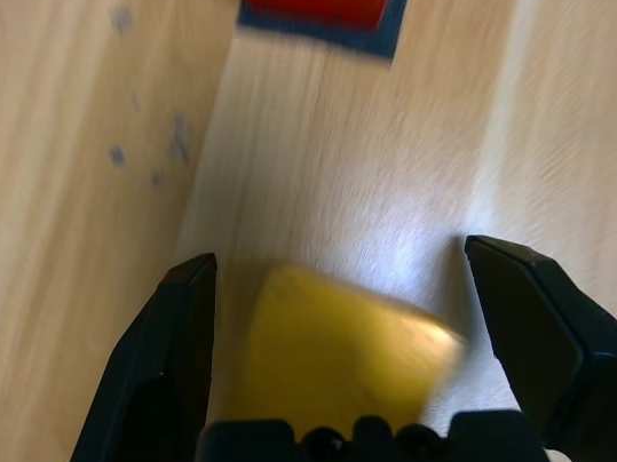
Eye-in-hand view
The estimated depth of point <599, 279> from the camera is 131 mm.
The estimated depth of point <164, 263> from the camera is 131 mm.
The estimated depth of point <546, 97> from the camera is 134 mm.
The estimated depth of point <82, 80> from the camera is 134 mm.
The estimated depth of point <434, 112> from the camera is 134 mm.
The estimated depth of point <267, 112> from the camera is 134 mm.
